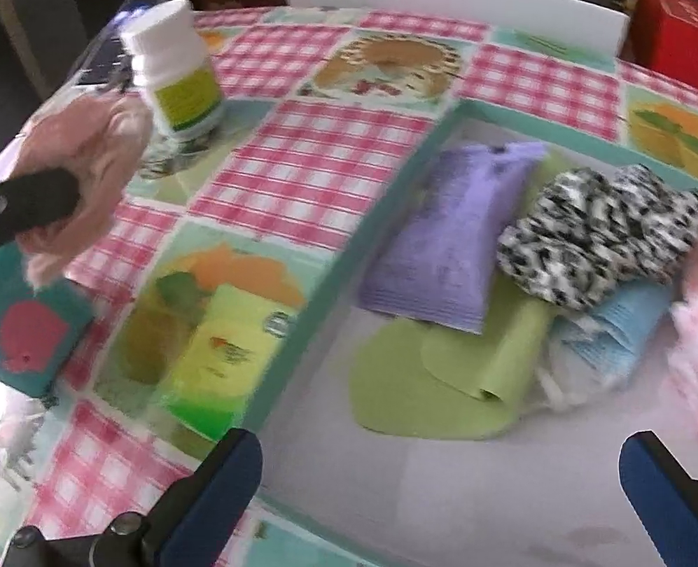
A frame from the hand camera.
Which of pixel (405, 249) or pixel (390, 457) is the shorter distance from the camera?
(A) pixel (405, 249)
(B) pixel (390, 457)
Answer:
B
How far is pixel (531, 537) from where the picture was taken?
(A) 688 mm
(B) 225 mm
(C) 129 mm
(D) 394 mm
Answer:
C
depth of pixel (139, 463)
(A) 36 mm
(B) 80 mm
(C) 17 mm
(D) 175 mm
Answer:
D
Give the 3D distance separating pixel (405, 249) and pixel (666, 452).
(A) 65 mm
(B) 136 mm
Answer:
B
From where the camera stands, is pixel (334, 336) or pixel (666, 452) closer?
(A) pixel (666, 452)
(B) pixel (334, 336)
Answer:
A
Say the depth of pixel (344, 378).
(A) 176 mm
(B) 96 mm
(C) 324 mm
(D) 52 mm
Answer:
A
